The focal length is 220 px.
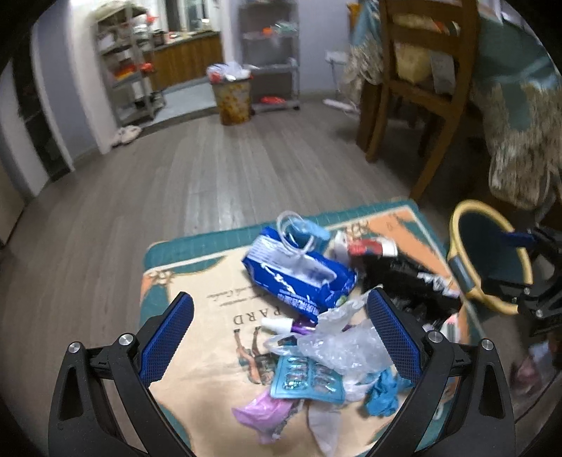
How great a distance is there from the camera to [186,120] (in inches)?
53.45

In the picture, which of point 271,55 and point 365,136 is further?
point 271,55

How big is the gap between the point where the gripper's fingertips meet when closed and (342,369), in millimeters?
109

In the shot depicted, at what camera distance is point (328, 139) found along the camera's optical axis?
1.018m

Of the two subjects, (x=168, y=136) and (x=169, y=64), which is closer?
(x=168, y=136)

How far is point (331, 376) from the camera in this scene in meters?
0.174

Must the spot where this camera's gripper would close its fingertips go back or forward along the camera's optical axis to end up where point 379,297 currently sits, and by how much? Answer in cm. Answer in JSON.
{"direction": "back", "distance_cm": 3.6}

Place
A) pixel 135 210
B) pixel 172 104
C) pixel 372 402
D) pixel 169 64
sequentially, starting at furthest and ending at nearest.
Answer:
pixel 169 64
pixel 172 104
pixel 135 210
pixel 372 402

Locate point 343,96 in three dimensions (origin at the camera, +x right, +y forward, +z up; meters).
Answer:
(0.483, 1.410, 1.066)

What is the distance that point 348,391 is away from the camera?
0.157 metres

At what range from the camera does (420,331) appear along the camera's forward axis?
0.067 m

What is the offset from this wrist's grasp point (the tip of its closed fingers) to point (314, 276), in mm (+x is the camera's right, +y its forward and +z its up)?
(39, 126, -18)

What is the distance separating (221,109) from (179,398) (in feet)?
4.357

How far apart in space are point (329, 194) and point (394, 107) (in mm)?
1288

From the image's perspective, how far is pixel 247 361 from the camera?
22.4cm

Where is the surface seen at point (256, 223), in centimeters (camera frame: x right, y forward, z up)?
(-7.8, 67.1, 2.6)

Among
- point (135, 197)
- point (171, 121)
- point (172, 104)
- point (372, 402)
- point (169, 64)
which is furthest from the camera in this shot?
point (169, 64)

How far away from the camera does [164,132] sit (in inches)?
49.80

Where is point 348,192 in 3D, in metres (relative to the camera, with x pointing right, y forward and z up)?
(0.241, 0.749, 0.142)

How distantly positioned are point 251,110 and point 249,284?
1.301 metres

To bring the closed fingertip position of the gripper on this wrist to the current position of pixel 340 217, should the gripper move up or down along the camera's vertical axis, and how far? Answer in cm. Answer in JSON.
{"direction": "up", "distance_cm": 5.9}

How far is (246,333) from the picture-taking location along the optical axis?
24.7 cm

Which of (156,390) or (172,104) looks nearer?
(156,390)

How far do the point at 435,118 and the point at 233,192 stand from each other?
104.3 cm

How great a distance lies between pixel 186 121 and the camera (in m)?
1.349

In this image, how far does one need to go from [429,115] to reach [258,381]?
1.237 meters

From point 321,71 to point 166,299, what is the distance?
1.701 metres
